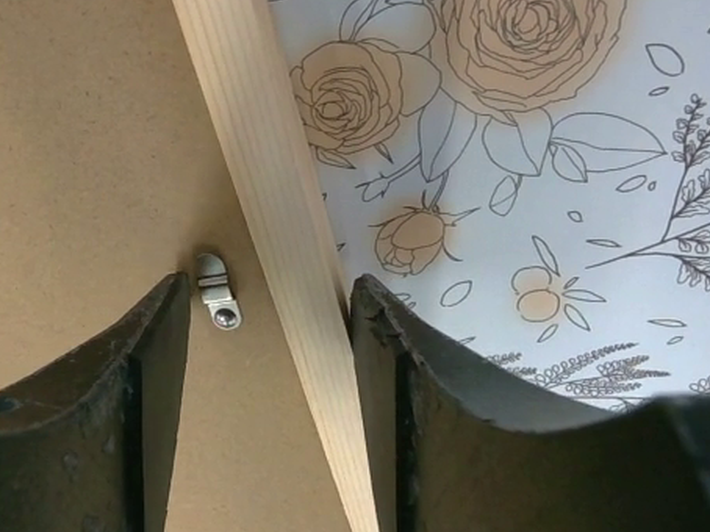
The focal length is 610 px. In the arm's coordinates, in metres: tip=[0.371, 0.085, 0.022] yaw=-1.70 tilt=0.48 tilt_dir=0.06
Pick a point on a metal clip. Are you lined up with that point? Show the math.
Metal clip: pixel (211, 273)
Spot straight below the gripper: (268, 289)
Offset right in the image ~ -0.015 m
Offset up in the image ~ 0.001 m
Image right, in the arm's axes = (cos(yaw), sin(yaw)) = (cos(-1.70), sin(-1.70)) = (-0.129, -0.992)
Image up, in the arm's axes = (-sin(yaw), cos(yaw)) = (0.992, -0.129)
Move = offset right * image right + offset up * image up = -0.015 * (-0.129, -0.992) + 0.001 * (0.992, -0.129) = (0.003, 0.015) m
New position = tip + move = (0.371, 0.085) + (0.003, 0.015) = (0.374, 0.100) m
Distance to move = sqrt(0.003**2 + 0.015**2) = 0.015 m
Lined up (within 0.02 m)? 0.015 < 0.02, so yes
